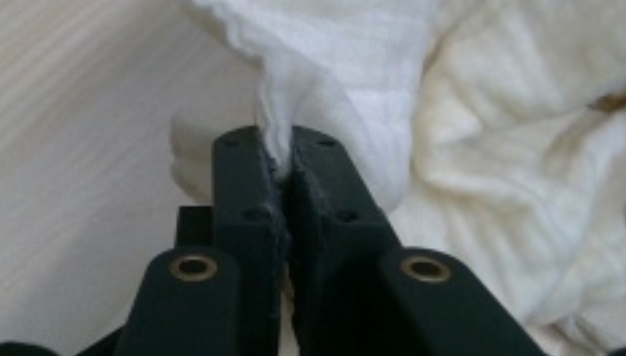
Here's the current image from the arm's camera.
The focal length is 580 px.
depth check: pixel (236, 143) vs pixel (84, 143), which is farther Pixel (84, 143).
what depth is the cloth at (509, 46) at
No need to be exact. 18 centimeters.
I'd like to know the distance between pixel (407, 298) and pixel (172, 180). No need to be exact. 12 centimeters.
